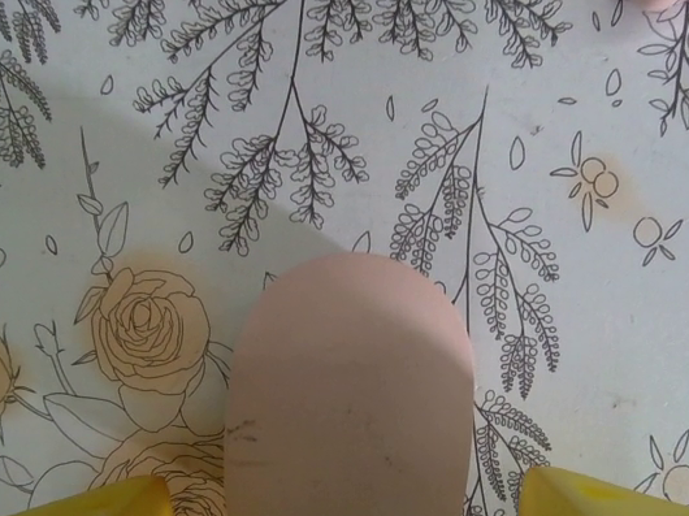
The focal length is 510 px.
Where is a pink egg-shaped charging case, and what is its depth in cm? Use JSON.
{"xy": [351, 429], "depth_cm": 8.0}
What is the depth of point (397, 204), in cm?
10.4
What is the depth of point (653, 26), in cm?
10.0
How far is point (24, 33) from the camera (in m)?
0.108
